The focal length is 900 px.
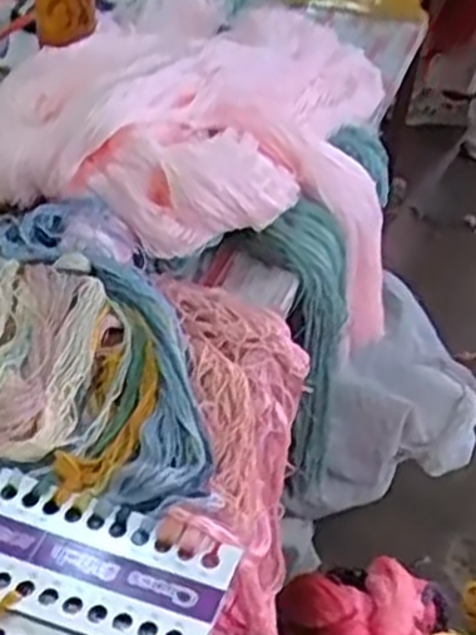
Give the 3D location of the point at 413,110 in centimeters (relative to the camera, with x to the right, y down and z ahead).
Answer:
(42.2, -49.6, 222.8)

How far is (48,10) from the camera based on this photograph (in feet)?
3.076

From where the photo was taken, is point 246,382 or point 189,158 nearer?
point 246,382

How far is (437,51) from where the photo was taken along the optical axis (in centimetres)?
212.7

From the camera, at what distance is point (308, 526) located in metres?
1.267

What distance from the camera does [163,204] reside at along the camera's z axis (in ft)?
2.252

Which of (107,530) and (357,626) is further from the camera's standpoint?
(357,626)

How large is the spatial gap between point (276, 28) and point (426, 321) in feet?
1.637

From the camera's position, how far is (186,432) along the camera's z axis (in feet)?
1.767

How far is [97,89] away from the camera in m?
0.706

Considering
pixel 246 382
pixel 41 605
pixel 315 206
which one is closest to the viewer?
pixel 41 605

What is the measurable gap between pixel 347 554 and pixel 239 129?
0.770m

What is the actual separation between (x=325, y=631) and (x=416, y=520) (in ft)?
1.460

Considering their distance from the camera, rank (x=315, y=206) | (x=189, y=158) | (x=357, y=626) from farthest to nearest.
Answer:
(x=357, y=626), (x=315, y=206), (x=189, y=158)

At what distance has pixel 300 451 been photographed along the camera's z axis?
0.856m

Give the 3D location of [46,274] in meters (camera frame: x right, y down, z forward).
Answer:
(-0.135, -0.030, 0.628)

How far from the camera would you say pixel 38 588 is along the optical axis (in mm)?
445

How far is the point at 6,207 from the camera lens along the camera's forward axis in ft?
2.374

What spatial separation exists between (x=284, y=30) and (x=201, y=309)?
1.564 ft

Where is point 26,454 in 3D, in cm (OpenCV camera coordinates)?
(-12.2, 7.9, 50.8)

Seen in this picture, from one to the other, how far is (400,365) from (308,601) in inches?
13.98

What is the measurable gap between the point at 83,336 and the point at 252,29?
1.825ft
